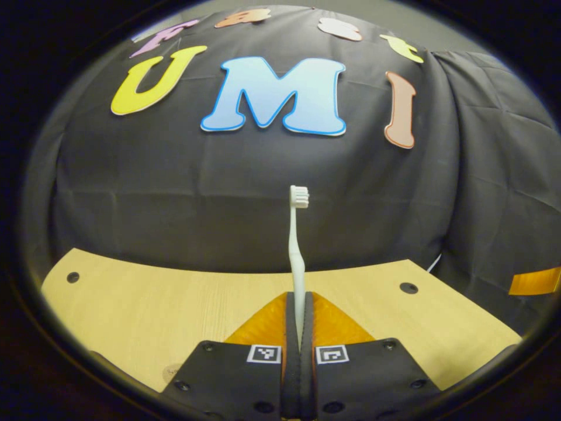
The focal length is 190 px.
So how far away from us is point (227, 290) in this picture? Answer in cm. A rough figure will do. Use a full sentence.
Point (227, 290) lies at roughly 39 cm from the camera.
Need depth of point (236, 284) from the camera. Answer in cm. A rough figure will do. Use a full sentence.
Point (236, 284) lies at roughly 42 cm from the camera.
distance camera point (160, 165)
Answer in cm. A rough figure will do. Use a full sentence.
The camera is separated from point (160, 165) by 45 cm.
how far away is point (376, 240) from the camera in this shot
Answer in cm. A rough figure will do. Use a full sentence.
The camera is separated from point (376, 240) by 60 cm.
